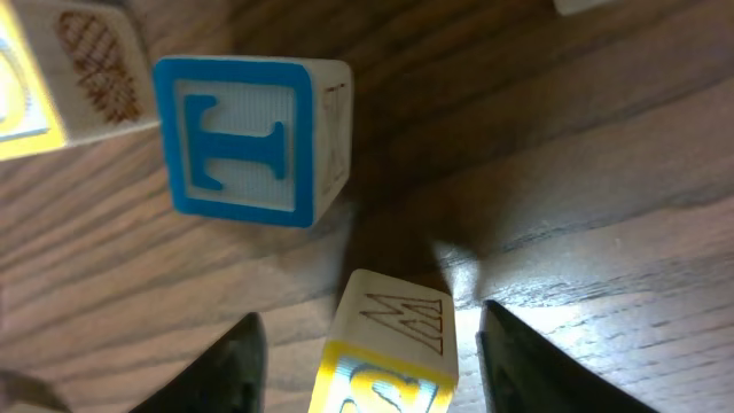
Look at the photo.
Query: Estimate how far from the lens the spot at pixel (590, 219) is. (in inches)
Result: 3.6 inches
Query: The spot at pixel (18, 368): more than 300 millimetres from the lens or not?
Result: nope
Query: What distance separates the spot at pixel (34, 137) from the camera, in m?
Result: 0.076 metres
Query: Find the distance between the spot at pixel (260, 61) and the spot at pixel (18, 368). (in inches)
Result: 7.3 inches
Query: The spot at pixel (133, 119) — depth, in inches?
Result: 3.6 inches
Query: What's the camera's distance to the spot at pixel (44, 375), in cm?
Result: 15.5 centimetres
